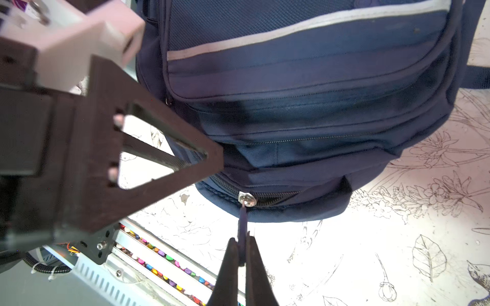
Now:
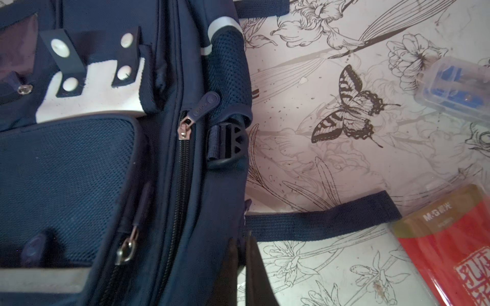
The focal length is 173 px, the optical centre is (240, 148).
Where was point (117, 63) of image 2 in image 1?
out of view
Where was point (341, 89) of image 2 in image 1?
out of view
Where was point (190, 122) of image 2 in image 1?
out of view
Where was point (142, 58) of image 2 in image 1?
out of view
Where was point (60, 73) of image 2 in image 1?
out of view
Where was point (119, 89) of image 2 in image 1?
out of view
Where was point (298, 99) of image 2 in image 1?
out of view
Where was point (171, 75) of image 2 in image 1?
out of view
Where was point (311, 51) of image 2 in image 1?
out of view
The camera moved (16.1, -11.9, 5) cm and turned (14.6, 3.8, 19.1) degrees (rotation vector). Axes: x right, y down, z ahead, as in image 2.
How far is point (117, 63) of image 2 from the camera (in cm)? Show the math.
Match in image 1: out of view, so can't triangulate
Depth ≈ 15.3 cm
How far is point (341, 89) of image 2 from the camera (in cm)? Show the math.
Match in image 1: out of view, so can't triangulate
Depth ≈ 18.8 cm
